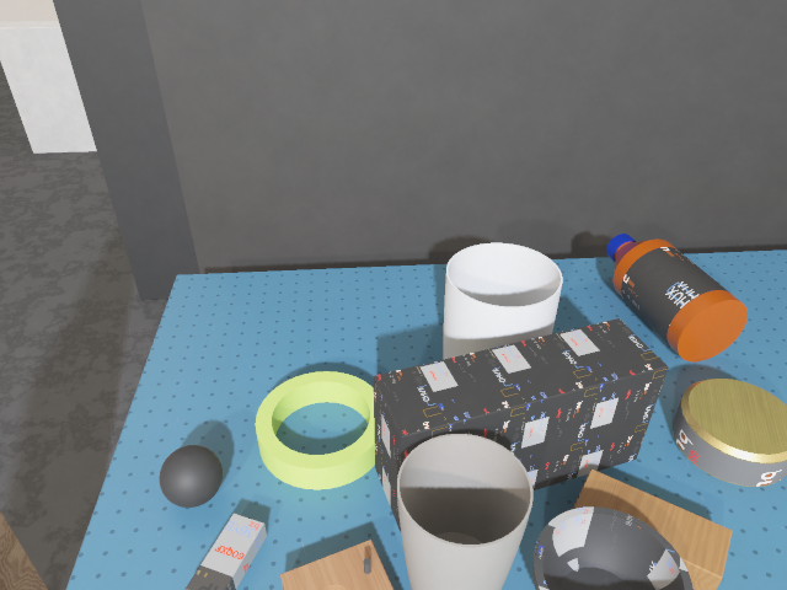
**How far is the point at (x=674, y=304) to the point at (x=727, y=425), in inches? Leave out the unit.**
4.9

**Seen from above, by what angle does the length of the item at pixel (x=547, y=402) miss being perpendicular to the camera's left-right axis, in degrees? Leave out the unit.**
71

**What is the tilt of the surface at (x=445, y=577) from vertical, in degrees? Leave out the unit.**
5

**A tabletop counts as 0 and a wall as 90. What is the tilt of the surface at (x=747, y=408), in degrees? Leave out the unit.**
0

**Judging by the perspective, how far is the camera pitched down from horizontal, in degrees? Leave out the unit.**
36

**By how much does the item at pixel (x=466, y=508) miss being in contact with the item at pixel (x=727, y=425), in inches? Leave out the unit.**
6.8

